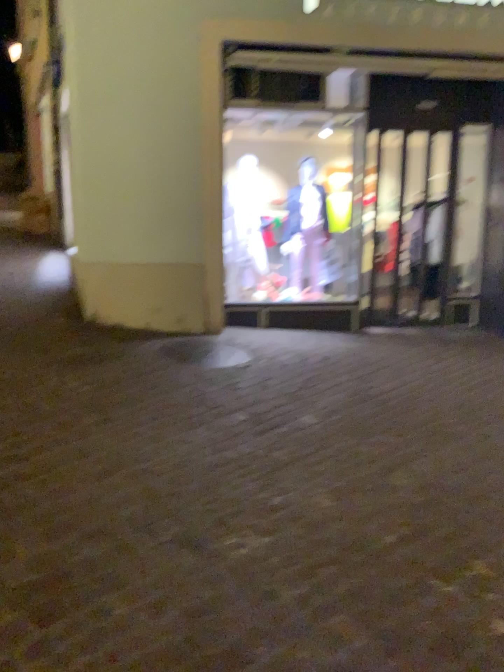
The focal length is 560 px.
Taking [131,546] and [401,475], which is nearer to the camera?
[131,546]

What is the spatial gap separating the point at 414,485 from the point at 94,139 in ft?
12.3

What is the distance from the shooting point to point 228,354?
4496mm

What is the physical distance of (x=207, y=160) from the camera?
4.81 m

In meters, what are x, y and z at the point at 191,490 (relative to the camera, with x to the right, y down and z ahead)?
(-0.26, 0.71, 2.44)

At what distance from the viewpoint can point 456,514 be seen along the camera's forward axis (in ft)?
7.92

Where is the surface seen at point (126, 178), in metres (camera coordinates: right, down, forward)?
(-1.06, -1.28, 4.78)

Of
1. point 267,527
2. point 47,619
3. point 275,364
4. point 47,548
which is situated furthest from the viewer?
point 275,364

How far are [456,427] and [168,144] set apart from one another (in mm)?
3229

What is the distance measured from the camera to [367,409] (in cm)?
349

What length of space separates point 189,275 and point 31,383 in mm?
1881

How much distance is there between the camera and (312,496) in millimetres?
2477

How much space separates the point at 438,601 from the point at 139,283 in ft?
12.0

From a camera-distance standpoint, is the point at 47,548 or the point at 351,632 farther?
the point at 47,548

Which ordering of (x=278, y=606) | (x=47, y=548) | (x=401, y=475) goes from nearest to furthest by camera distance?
(x=278, y=606) < (x=47, y=548) < (x=401, y=475)

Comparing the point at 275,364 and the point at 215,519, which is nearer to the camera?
the point at 215,519

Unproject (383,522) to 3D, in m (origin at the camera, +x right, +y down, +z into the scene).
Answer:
(0.55, 0.80, 2.32)

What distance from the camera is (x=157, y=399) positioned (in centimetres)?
343

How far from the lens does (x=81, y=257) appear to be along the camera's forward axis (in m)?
4.85

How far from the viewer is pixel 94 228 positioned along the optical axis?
15.8 ft

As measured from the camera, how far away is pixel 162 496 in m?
2.38

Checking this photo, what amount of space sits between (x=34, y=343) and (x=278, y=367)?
6.08 feet

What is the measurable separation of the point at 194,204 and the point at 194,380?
5.89 ft
